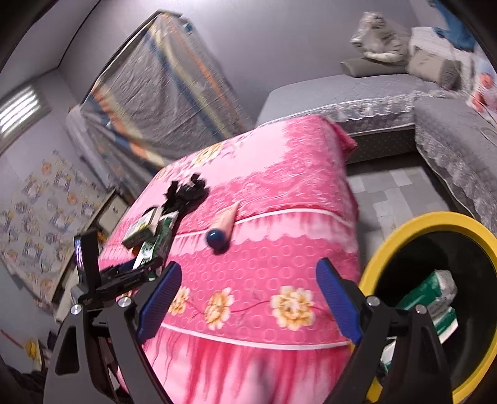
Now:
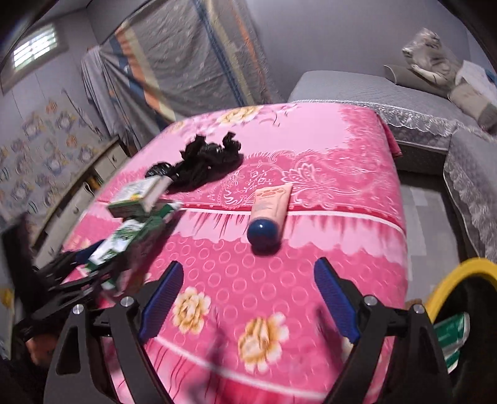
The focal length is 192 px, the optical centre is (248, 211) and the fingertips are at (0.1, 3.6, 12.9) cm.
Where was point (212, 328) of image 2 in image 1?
[190, 307]
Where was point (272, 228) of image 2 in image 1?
[219, 234]
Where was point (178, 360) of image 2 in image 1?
[171, 334]
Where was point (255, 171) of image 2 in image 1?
[216, 199]
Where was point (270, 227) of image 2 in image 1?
[218, 234]
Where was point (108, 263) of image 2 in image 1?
[133, 278]
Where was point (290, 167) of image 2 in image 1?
[239, 190]
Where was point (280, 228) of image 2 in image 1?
[227, 233]
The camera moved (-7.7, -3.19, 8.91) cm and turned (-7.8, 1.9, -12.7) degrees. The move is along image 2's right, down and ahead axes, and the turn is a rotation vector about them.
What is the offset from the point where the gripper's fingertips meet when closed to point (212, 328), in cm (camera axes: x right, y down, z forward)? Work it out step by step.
In image 1: (190, 307)
Lens distortion: too large to triangulate
Depth ≈ 15.3 cm
Right of the camera ≈ -3.4 cm
Down from the camera ≈ 10.9 cm
From the fingertips = (right, down, depth) - fingertips = (-3.4, 10.9, 15.3) - (0.1, 3.6, 12.9) = (-3.5, 7.3, 2.4) cm
Between the fingers? no
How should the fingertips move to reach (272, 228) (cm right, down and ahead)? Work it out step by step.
In image 1: (219, 234)
Lens distortion: small
Corrected for the turn = (219, 234) rotated by (7.8, -1.9, 12.7) degrees = (211, 200)
Parallax in x = 211 - 272 = -61 px
Pixels from centre = 211 - 248 = -37 px
Depth = (focal length * move right - pixels from centre * move ahead) / parallax = (192 * (-7.7) - (-37) * 8.91) / (-61) = (-1478.4 - (-329.67)) / (-61) = -1148.73 / (-61) = 18.8 cm
Right of the camera = (x - centre x) * depth / focal length = (272 - 248) * 18.8 / 192 = 2.4 cm
Down from the camera = (y - centre y) * depth / focal length = (228 - 211) * 18.8 / 192 = 1.7 cm
From the fingertips = (right, down, depth) - fingertips = (2.4, 1.7, 18.8) - (0.1, 3.6, 12.9) = (2.3, -1.9, 5.9) cm
Between the fingers? no
